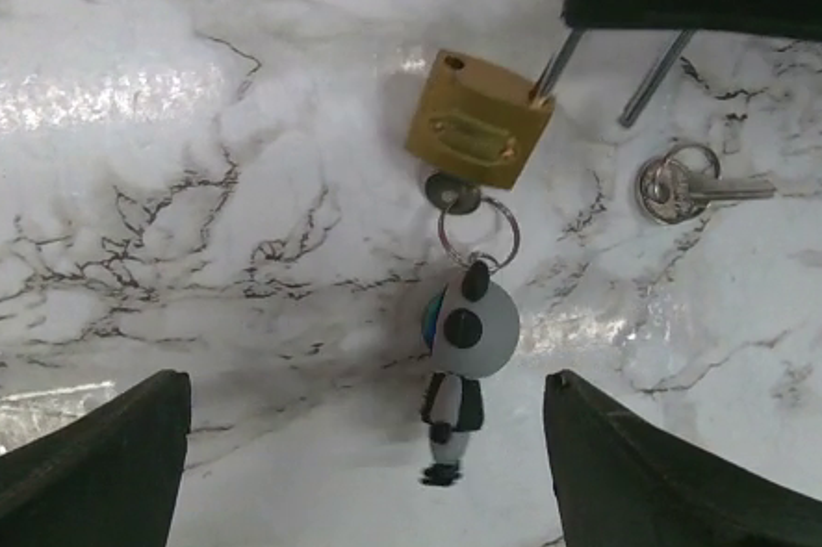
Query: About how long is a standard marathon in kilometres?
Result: About 42.2 kilometres
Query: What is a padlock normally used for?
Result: It is used to lock things such as gates, lockers or boxes so others can't open them.
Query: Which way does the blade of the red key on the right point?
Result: The key is silver, not red; it points right.
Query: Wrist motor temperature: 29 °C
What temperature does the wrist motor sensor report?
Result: The wrist motor temperature is 29 °C.
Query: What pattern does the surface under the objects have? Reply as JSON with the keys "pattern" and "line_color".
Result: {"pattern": "marble veins", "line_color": "dark"}
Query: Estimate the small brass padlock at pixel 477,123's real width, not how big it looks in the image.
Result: Around 3.2cm.
